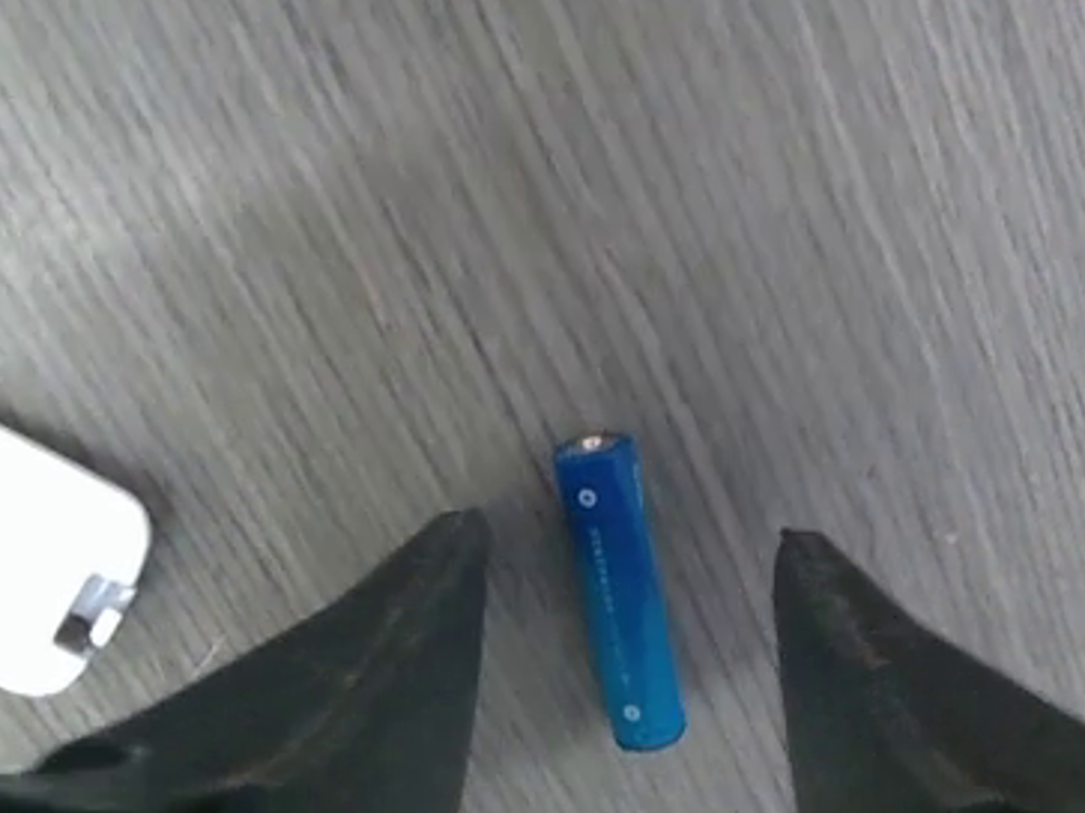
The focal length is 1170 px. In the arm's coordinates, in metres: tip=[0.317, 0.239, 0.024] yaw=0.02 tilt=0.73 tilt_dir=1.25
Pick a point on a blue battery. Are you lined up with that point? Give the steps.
Blue battery: pixel (599, 476)
Spot straight below the gripper: (625, 543)
Error right in the image ≈ -0.003 m
Error up in the image ≈ 0.009 m
Image right, in the arm's axes = (cos(yaw), sin(yaw)) = (cos(0.02), sin(0.02)) = (1.000, 0.020)
Image up, in the arm's axes = (-sin(yaw), cos(yaw)) = (-0.020, 1.000)
Move = error right × image right + error up × image up = -0.003 × (1.000, 0.020) + 0.009 × (-0.020, 1.000) = (-0.003, 0.009) m
Goal = tip + move = (0.317, 0.239) + (-0.003, 0.009) = (0.314, 0.248) m
Distance to move = √((-0.003)² + 0.009²) = 0.009 m
Lined up (within 0.02 m)? 0.009 < 0.02, so yes
